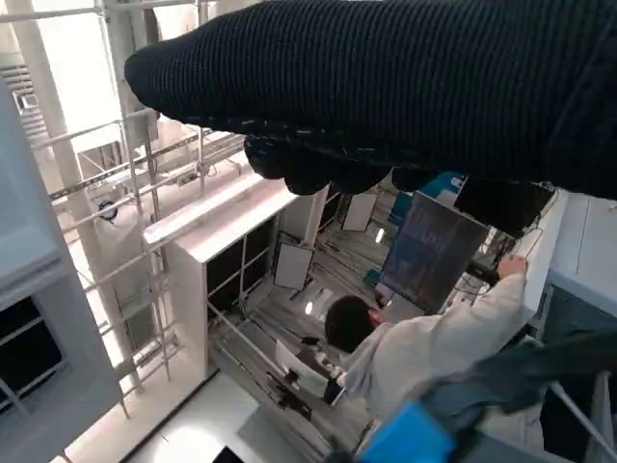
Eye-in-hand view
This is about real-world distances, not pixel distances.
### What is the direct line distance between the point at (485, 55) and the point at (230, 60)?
4 cm

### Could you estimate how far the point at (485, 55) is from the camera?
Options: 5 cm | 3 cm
5 cm

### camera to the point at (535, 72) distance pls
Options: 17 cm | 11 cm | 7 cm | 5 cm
5 cm

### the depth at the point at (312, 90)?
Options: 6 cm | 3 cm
6 cm

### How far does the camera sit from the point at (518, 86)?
5 cm

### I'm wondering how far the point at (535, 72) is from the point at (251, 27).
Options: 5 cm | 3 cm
5 cm

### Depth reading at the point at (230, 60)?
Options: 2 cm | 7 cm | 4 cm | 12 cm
7 cm

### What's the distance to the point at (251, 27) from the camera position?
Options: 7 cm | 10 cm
7 cm

